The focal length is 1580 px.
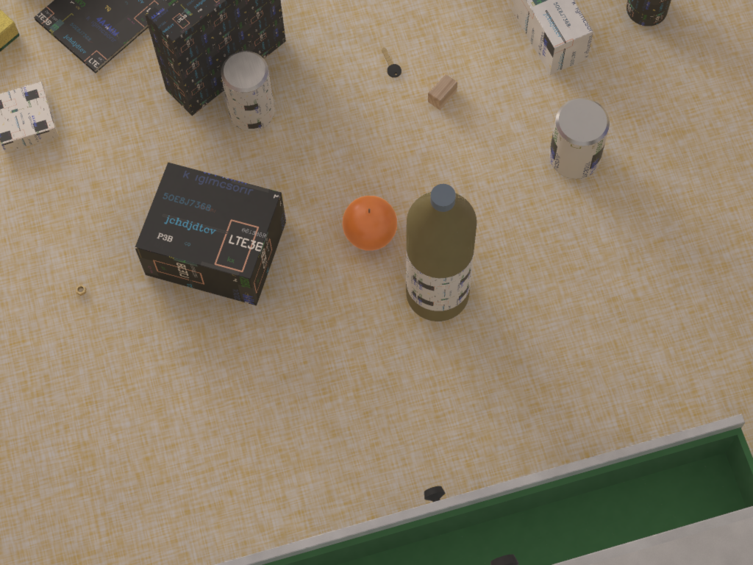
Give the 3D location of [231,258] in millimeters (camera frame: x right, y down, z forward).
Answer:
(-194, -32, 2106)

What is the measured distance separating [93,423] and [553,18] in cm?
86.2

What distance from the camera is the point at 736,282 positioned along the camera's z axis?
218.6cm

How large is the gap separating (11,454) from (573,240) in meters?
0.82

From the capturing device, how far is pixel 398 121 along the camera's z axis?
229.0cm

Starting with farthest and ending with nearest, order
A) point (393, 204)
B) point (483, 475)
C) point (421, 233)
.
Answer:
1. point (393, 204)
2. point (483, 475)
3. point (421, 233)

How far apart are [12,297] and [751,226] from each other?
1.04 m

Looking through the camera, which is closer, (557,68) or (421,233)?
(421,233)

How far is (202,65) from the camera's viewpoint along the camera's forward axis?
2211 mm

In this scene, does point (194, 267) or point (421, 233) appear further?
point (194, 267)

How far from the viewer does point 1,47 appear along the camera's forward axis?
234.0cm

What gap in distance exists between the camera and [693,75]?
7.584ft

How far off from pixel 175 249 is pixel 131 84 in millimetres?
335

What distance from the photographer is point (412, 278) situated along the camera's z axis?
6.805 ft

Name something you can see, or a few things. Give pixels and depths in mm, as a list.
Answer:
- can (248, 90): 2177 mm

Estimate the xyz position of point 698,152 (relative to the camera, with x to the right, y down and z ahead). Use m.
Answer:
(0.461, -0.186, 2.264)

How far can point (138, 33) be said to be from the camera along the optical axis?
2.35 metres

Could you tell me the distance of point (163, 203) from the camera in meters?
2.14
